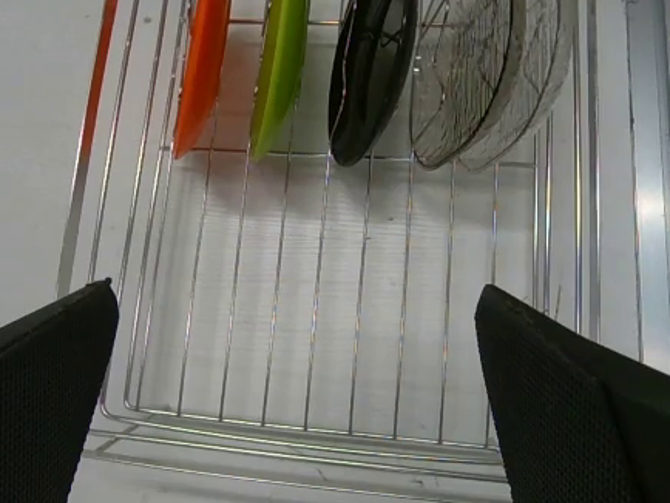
In this photo, with respect to the black plate @ column 375, row 43, does the orange plate @ column 201, row 84 appear left or right?
[a] left
[b] right
Answer: a
Pick the one closer to the gripper's fingertips: the yellow-green plate @ column 280, row 74 or the dish rack @ column 297, row 290?
[a] the dish rack
[b] the yellow-green plate
Answer: b
